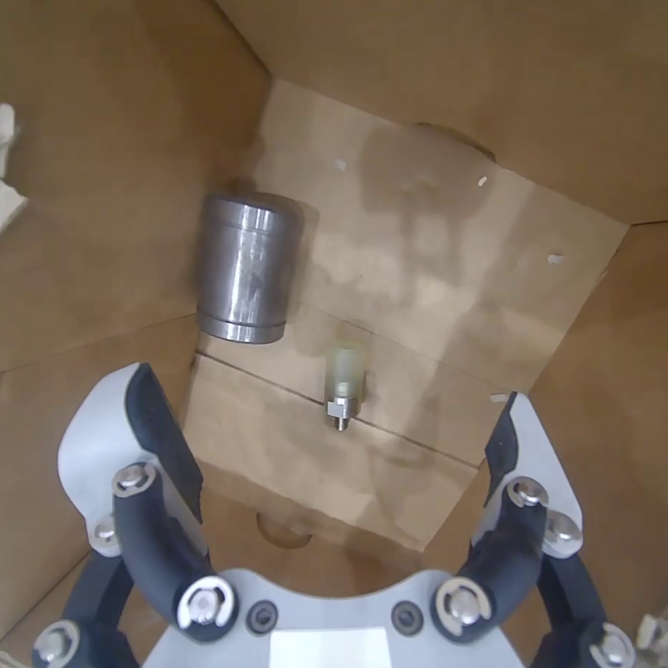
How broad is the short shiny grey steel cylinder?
around 5.2 cm

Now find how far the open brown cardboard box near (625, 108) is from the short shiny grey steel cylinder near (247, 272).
around 16.0 cm

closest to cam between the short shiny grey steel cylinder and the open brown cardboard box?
the open brown cardboard box

